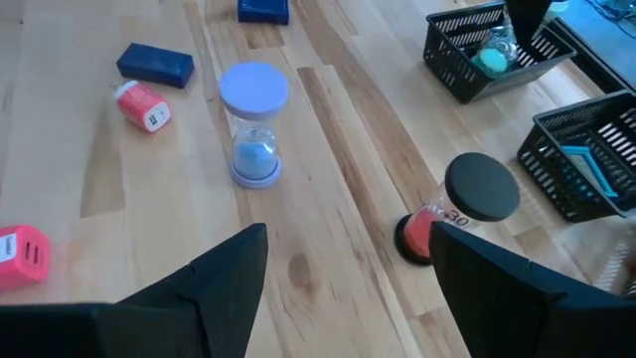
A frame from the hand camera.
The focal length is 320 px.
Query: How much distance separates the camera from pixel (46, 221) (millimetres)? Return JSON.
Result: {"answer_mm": 238}
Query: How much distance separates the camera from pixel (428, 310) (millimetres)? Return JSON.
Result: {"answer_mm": 250}
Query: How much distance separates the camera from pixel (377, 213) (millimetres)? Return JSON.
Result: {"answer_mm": 287}
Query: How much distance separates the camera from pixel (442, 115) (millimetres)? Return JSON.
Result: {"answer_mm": 365}
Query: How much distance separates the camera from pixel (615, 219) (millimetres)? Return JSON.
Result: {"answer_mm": 327}
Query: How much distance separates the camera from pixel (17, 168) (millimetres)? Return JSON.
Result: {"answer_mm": 255}
